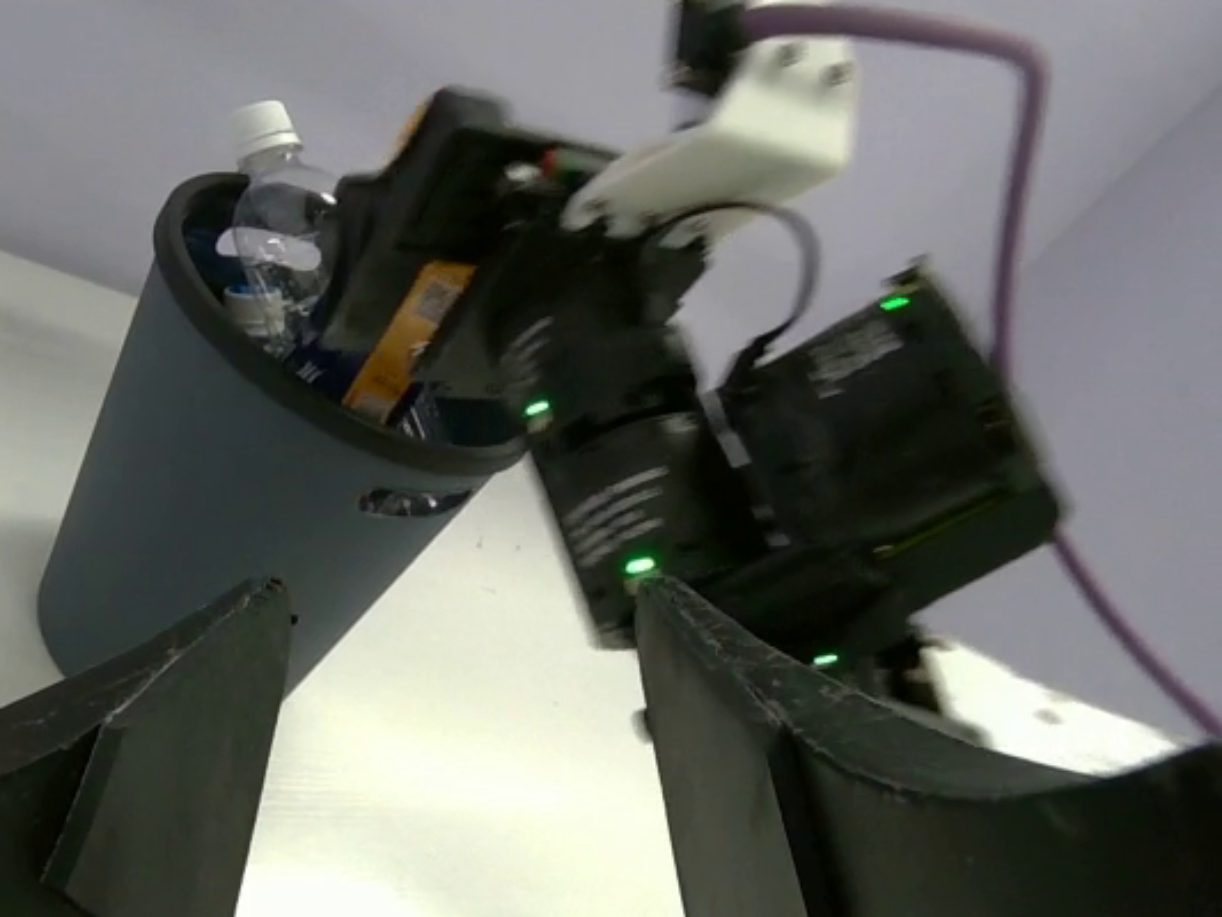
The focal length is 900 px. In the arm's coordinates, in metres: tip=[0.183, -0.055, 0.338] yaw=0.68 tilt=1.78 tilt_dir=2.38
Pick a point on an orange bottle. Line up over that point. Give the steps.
Orange bottle: pixel (420, 324)
Where the gripper would land: below the image
Error right in the image ≈ 0.001 m
Error up in the image ≈ 0.160 m
Image right, in the arm's axes = (cos(yaw), sin(yaw)) = (cos(0.68), sin(0.68)) = (0.778, 0.629)
Image up, in the arm's axes = (-sin(yaw), cos(yaw)) = (-0.629, 0.778)
Move = error right · image right + error up · image up = 0.001 · (0.778, 0.629) + 0.160 · (-0.629, 0.778) = (-0.100, 0.125) m
Target = tip + move = (0.183, -0.055) + (-0.100, 0.125) = (0.083, 0.070) m
Distance to move = √((-0.100)² + 0.125²) = 0.160 m
Lined up before the move (within 0.02 m)? 0.160 ≥ 0.02, so no
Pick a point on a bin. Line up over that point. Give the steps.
Bin: pixel (191, 482)
Where the gripper would land: below the image
Error right in the image ≈ -0.040 m
Error up in the image ≈ 0.175 m
Image right, in the arm's axes = (cos(yaw), sin(yaw)) = (cos(0.68), sin(0.68)) = (0.778, 0.629)
Image up, in the arm's axes = (-sin(yaw), cos(yaw)) = (-0.629, 0.778)
Move = error right · image right + error up · image up = -0.040 · (0.778, 0.629) + 0.175 · (-0.629, 0.778) = (-0.141, 0.111) m
Target = tip + move = (0.183, -0.055) + (-0.141, 0.111) = (0.042, 0.056) m
Distance to move = √((-0.141)² + 0.111²) = 0.179 m
Lined up before the move (within 0.02 m)? 0.179 ≥ 0.02, so no
